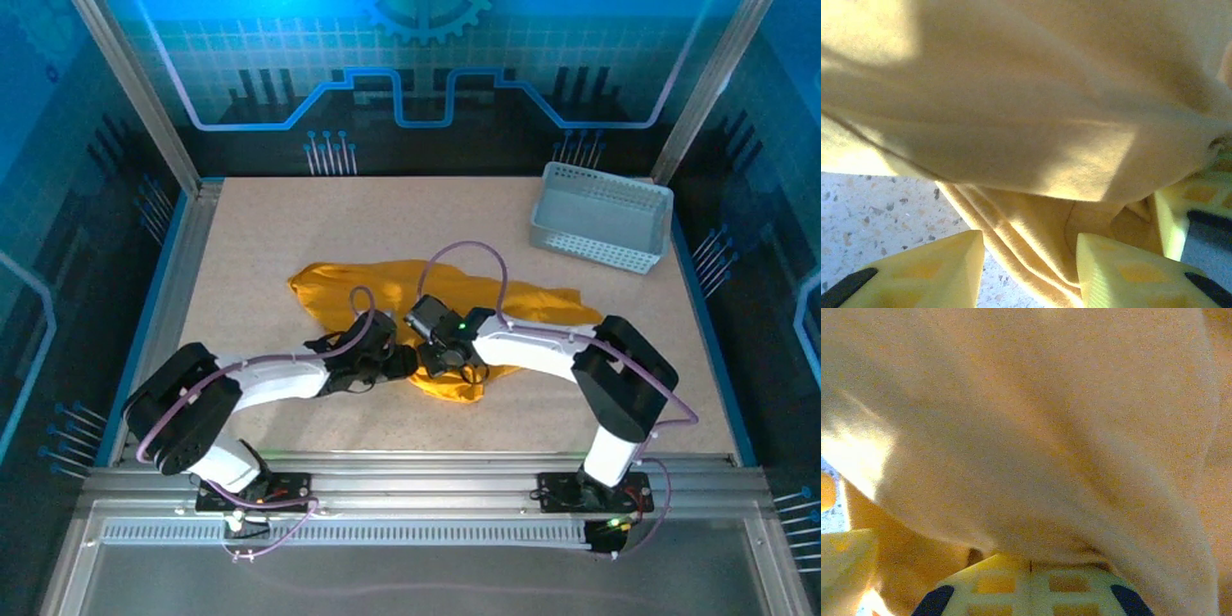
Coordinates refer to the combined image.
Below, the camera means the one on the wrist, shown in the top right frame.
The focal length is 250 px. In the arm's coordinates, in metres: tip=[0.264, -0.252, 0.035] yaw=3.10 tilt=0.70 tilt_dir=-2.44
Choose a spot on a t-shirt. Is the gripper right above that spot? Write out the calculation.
T-shirt: at (1033, 225)
Spot straight below the gripper: (1028, 244)
Gap right in the image ≈ 0.002 m
Gap up in the image ≈ 0.007 m
Image right, in the arm's axes = (cos(yaw), sin(yaw)) = (cos(3.10), sin(3.10)) = (-0.999, 0.042)
Image up, in the arm's axes = (-sin(yaw), cos(yaw)) = (-0.042, -0.999)
Move = gap right · image right + gap up · image up = 0.002 · (-0.999, 0.042) + 0.007 · (-0.042, -0.999) = (-0.002, -0.007) m
New position = tip + move = (0.264, -0.252) + (-0.002, -0.007) = (0.262, -0.259) m
Length of the move = √((-0.002)² + (-0.007)²) = 0.007 m
Lined up (within 0.02 m)? 0.007 < 0.02, so yes
